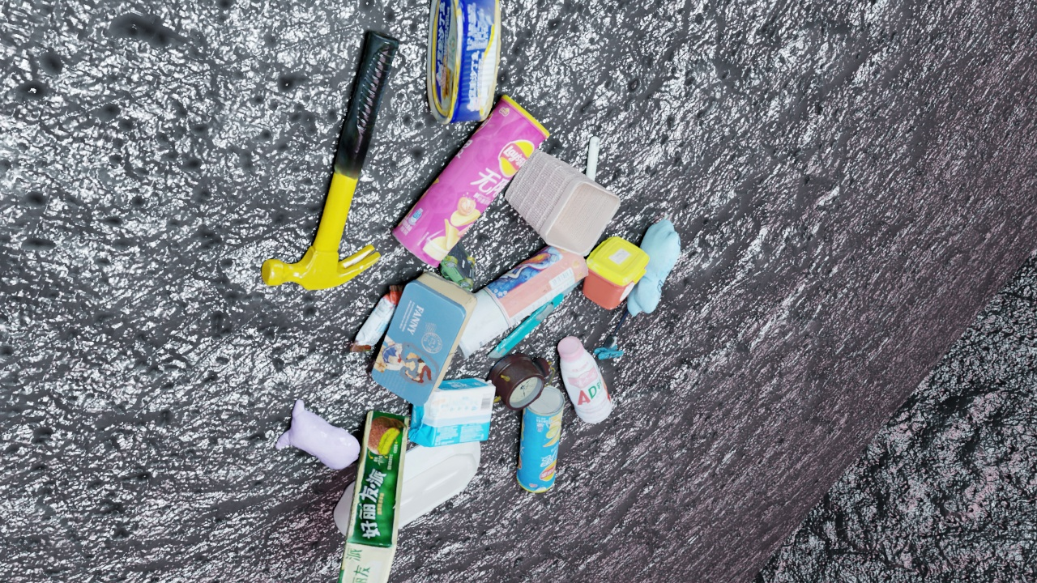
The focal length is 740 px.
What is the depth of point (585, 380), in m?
1.239
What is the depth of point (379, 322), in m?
0.947
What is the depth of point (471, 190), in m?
0.848
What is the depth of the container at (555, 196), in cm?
95.1
